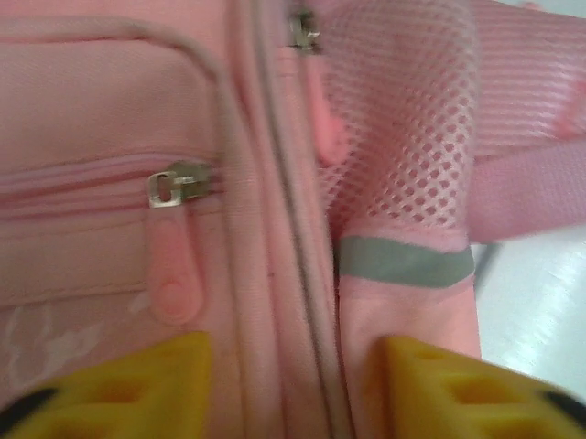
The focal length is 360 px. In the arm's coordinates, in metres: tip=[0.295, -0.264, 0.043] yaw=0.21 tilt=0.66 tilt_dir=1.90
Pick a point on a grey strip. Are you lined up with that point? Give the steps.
Grey strip: at (403, 261)
Where the gripper would land if lowered vertically: (296, 353)
Error right in the image ≈ 0.026 m
Error up in the image ≈ 0.023 m
Image right, in the arm's axes = (cos(yaw), sin(yaw)) = (cos(0.21), sin(0.21)) = (0.978, 0.208)
Image up, in the arm's axes = (-sin(yaw), cos(yaw)) = (-0.208, 0.978)
Move = error right × image right + error up × image up = 0.026 × (0.978, 0.208) + 0.023 × (-0.208, 0.978) = (0.021, 0.028) m
Goal = tip + move = (0.295, -0.264) + (0.021, 0.028) = (0.316, -0.236) m
Distance to move = √(0.021² + 0.028²) = 0.035 m
Lined up (within 0.02 m)? 0.035 ≥ 0.02, so no
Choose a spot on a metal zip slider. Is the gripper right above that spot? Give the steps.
Metal zip slider: at (175, 187)
Where the gripper would land if lowered vertically: (296, 353)
Error right in the image ≈ -0.031 m
Error up in the image ≈ 0.042 m
Image right, in the arm's axes = (cos(yaw), sin(yaw)) = (cos(0.21), sin(0.21)) = (0.978, 0.208)
Image up, in the arm's axes = (-sin(yaw), cos(yaw)) = (-0.208, 0.978)
Move = error right × image right + error up × image up = -0.031 × (0.978, 0.208) + 0.042 × (-0.208, 0.978) = (-0.039, 0.035) m
Goal = tip + move = (0.295, -0.264) + (-0.039, 0.035) = (0.256, -0.229) m
Distance to move = √((-0.039)² + 0.035²) = 0.052 m
Lined up (within 0.02 m)? 0.052 ≥ 0.02, so no
